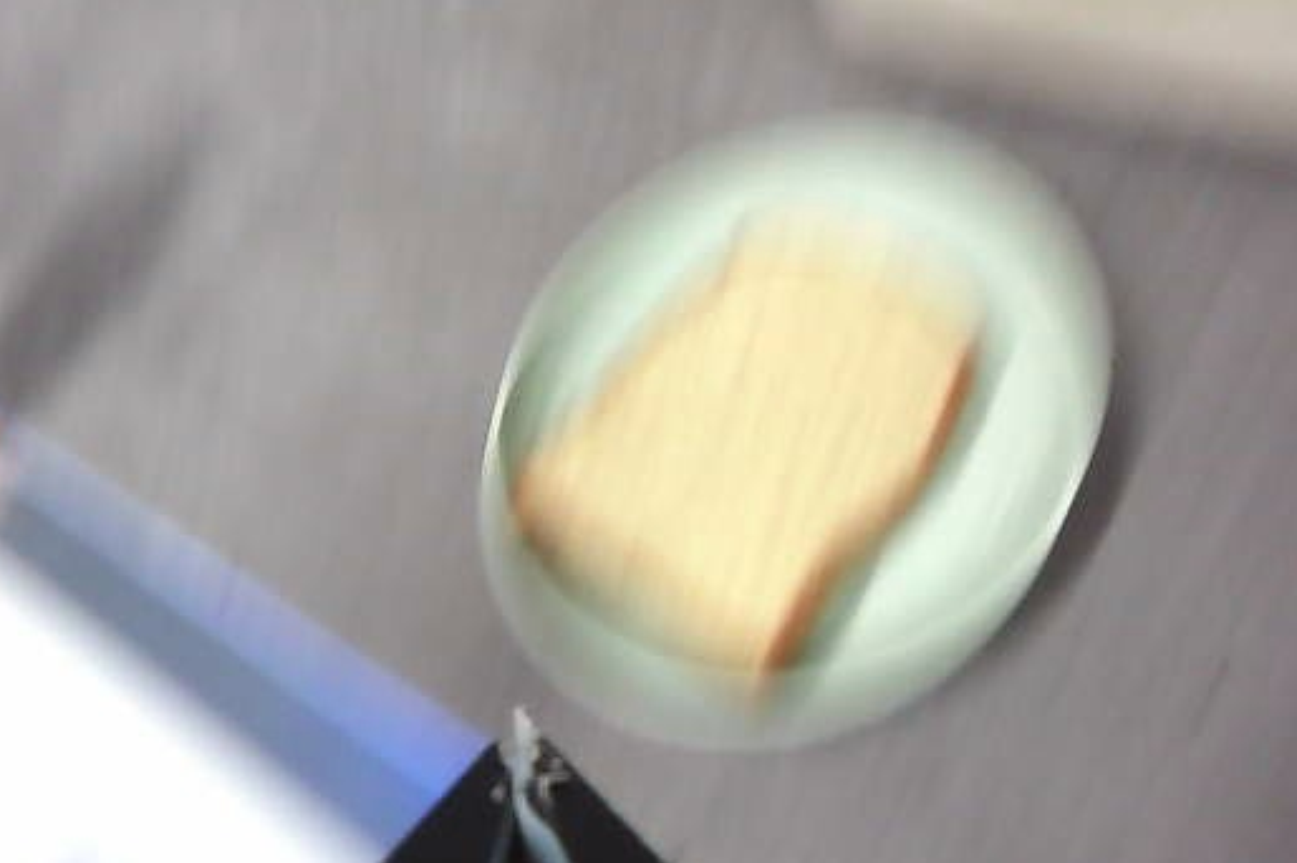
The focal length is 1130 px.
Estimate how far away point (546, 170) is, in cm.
48.9
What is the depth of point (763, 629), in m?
0.347
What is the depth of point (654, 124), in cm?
47.6
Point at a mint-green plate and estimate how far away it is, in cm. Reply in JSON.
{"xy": [909, 616], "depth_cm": 34.7}
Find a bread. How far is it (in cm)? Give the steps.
Pixel: (768, 427)
Edge pixels: (616, 615), (896, 247)
Size in the image = √((896 - 616)² + (615 - 247)²) = 462 px
True size ≈ 15.9 cm
Depth = focal length · true size / size in the image = 1130 · 15.9 / 462 = 38.9 cm
